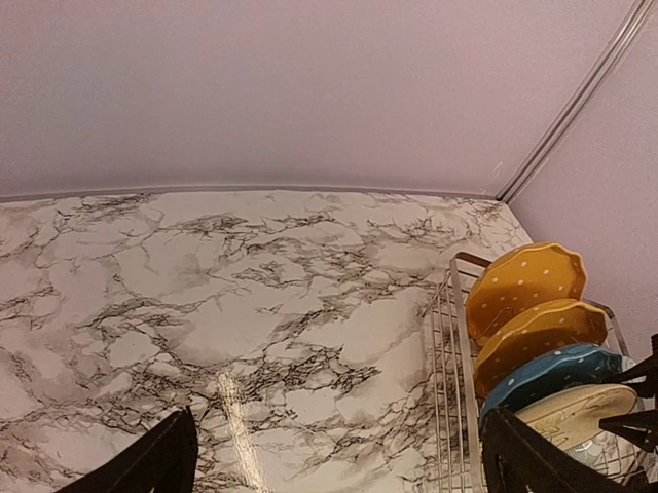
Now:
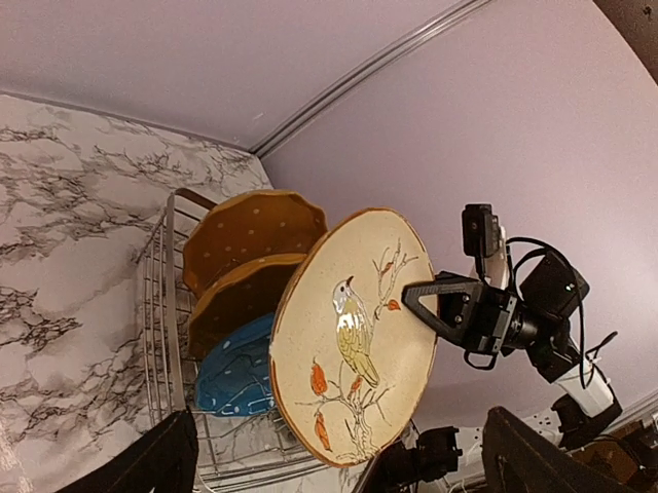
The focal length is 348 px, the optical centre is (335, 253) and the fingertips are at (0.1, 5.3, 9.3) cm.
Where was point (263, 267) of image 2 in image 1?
[540, 315]
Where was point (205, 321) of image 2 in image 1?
[487, 363]
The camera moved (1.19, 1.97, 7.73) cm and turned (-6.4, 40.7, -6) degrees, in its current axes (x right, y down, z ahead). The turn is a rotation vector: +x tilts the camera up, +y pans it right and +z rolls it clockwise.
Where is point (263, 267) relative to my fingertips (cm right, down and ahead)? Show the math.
Match in image 1: (540, 315)
Lens distortion: too large to triangulate
Estimated depth ≈ 30.8 cm
Right of the camera = (x - centre x) · depth / focal length = (263 - 335) · 30.8 / 348 = -6.4 cm
Down from the camera = (y - centre y) · depth / focal length = (267 - 253) · 30.8 / 348 = 1.2 cm
From the fingertips = (right, down, depth) - fingertips = (-6.4, 1.2, 30.8) - (0.1, 5.3, 9.3) = (-6.5, -4.1, 21.5) cm
If I closed now, would that point be between the fingertips? no
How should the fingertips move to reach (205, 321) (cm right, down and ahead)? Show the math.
Match in image 1: (487, 363)
Lens distortion: too large to triangulate
Estimated depth ≈ 32.6 cm
Right of the camera ≈ -13.0 cm
Down from the camera ≈ 6.8 cm
From the fingertips = (right, down, depth) - fingertips = (-13.0, 6.8, 32.6) - (0.1, 5.3, 9.3) = (-13.1, 1.5, 23.3) cm
If I closed now, would that point be between the fingertips? no
